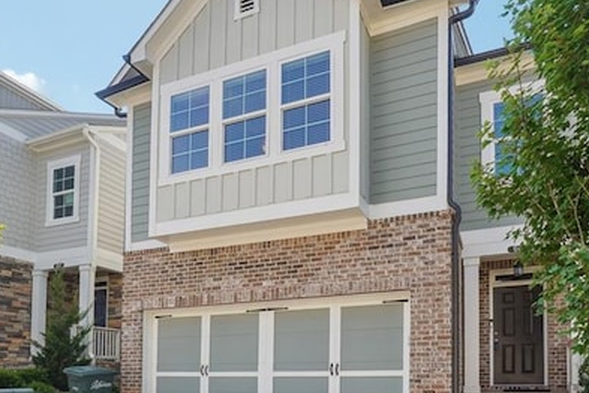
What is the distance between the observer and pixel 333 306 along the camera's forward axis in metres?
11.6

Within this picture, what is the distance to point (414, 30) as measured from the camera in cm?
1159

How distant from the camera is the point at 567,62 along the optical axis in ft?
23.0

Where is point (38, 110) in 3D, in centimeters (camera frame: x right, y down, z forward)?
(-688, -231, 2078)

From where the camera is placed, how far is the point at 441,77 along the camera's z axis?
11.2 metres

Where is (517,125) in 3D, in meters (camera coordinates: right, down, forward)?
(2.00, -0.65, 7.38)

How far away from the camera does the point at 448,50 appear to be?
11287 mm

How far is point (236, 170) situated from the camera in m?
11.9

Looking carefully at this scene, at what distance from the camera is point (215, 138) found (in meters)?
12.2

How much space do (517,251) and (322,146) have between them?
3.95 metres

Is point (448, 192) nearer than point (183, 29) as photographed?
Yes

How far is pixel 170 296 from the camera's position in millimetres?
12840

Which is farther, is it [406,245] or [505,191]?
[406,245]

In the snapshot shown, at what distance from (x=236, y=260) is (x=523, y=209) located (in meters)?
5.68

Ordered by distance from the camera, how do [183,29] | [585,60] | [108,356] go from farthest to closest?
[108,356]
[183,29]
[585,60]

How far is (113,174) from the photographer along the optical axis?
1904 cm

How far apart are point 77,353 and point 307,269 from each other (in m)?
5.87

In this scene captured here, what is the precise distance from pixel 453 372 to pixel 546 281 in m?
3.78

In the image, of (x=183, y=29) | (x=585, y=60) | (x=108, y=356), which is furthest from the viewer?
(x=108, y=356)

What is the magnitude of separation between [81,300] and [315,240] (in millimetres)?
8388

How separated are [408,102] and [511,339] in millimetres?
5541

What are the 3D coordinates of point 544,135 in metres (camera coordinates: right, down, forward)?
(2.20, -0.54, 7.26)

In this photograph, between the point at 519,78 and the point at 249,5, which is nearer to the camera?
the point at 519,78
